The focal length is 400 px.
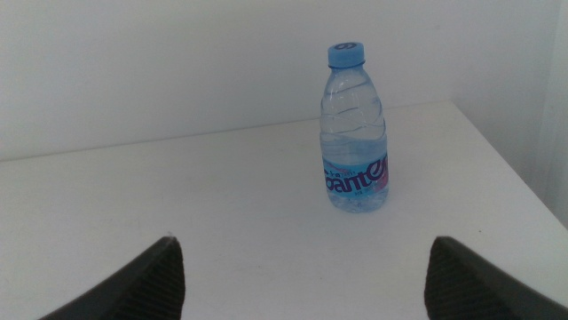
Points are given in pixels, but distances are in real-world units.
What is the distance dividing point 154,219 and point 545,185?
1.869 feet

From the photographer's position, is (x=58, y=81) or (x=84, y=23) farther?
(x=58, y=81)

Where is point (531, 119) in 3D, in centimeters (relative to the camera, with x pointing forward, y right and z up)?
(62.2, 39.1, 6.6)

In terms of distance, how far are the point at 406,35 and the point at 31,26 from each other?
1.753 ft

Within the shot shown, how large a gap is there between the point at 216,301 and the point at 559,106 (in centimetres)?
53.1

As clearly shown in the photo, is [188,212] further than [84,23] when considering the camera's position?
No

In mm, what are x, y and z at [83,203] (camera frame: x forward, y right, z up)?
(517, -249, -52)

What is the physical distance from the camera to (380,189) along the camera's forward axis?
0.40 metres

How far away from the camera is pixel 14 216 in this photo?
0.51 m

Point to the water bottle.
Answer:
(356, 132)

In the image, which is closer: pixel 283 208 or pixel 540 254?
pixel 540 254

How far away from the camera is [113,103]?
63.4 centimetres

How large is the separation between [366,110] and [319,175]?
0.458 feet

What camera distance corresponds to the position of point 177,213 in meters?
0.46

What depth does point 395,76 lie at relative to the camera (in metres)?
0.60

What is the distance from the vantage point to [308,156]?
21.06 inches

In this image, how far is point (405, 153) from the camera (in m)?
0.50

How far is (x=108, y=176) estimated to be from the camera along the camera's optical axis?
1.883ft
